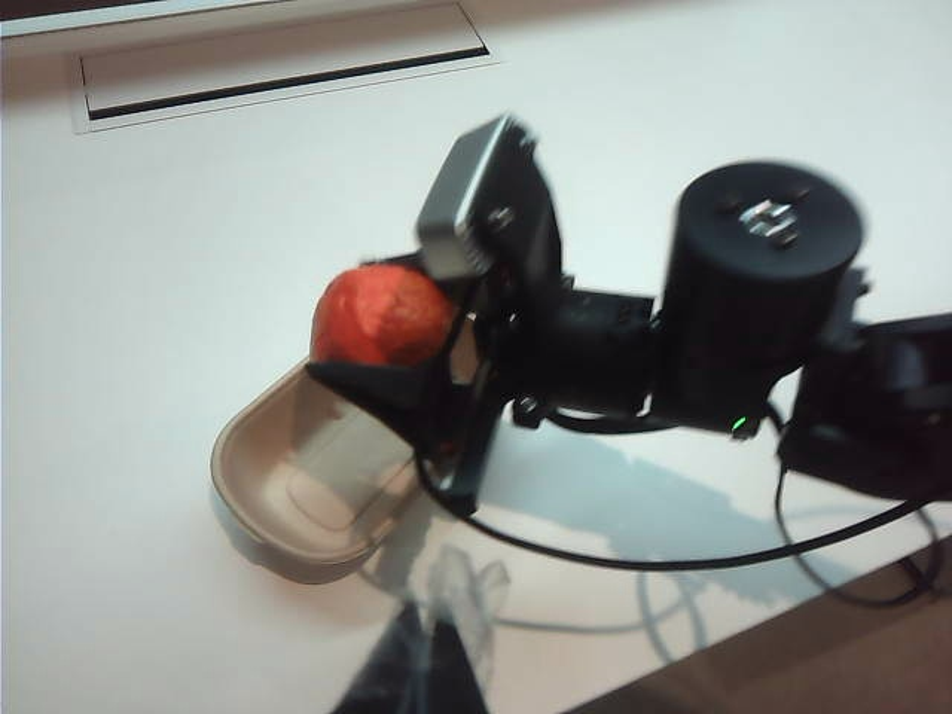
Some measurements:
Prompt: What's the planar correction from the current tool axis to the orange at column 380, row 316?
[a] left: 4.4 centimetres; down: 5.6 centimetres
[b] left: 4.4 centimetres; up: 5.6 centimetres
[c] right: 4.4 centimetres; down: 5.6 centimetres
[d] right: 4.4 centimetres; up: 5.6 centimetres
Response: [a] left: 4.4 centimetres; down: 5.6 centimetres

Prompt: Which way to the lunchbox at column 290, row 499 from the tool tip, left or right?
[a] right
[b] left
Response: [b] left

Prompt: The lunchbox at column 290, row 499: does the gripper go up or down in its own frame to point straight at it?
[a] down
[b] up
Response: [a] down

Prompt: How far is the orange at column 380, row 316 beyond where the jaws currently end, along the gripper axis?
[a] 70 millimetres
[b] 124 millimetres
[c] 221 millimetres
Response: [c] 221 millimetres

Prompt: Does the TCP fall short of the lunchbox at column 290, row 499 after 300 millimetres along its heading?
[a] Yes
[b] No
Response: [b] No

